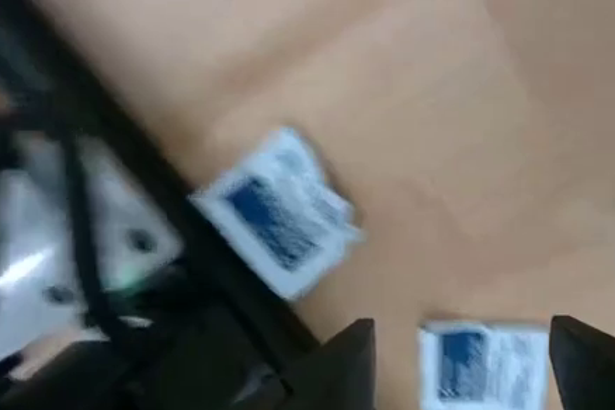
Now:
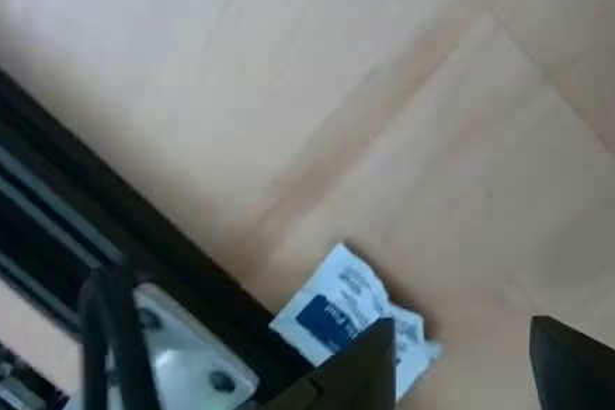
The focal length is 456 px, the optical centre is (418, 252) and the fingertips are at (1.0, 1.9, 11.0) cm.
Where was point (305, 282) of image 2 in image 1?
[239, 161]
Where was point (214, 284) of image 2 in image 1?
[144, 147]
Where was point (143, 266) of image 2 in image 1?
[76, 112]
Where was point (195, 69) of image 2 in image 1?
out of view
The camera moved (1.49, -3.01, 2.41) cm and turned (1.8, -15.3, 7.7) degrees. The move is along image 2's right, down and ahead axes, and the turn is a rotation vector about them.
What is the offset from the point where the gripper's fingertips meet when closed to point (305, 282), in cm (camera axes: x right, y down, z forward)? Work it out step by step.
Same point in image 1: (239, 161)
Lens distortion: small
With the camera's turn undone = (239, 161) rotated by (-1.8, 15.3, -7.7) degrees = (361, 197)
Disparity in y = 197 − 282 = -85 px
Pixels from centre = 197 − 252 = -55 px
Depth = (focal length × move down − pixels from centre × move ahead) / disparity = (456 × (-3.01) − (-55) × 2.41) / (-85) = (-1372.56 − (-132.55)) / (-85) = -1240.01 / (-85) = 14.6 cm
Right of the camera = (x − centre x) × depth / focal length = (305 − 418) × 14.6 / 456 = -3.6 cm
Down from the camera = (y − centre y) × depth / focal length = (282 − 252) × 14.6 / 456 = 1.0 cm
From the fingertips = (right, down, depth) − fingertips = (-3.6, 1.0, 14.6) − (1.0, 1.9, 11.0) = (-4.6, -0.9, 3.6) cm
Between the fingers? no
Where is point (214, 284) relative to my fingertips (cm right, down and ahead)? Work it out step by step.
Same point in image 1: (144, 147)
Lens distortion: small
With the camera's turn undone = (144, 147) rotated by (-1.8, 15.3, -7.7) degrees = (282, 198)
Disparity in y = 198 − 284 = -86 px
Pixels from centre = 198 − 252 = -54 px
Depth = (focal length × move down − pixels from centre × move ahead) / disparity = (456 × (-3.01) − (-54) × 2.41) / (-86) = (-1372.56 − (-130.14)) / (-86) = -1242.42 / (-86) = 14.4 cm
Right of the camera = (x − centre x) × depth / focal length = (214 − 418) × 14.4 / 456 = -6.4 cm
Down from the camera = (y − centre y) × depth / focal length = (284 − 252) × 14.4 / 456 = 1.0 cm
From the fingertips = (right, down, depth) − fingertips = (-6.4, 1.0, 14.4) − (1.0, 1.9, 11.0) = (-7.4, -0.9, 3.4) cm
Between the fingers? no
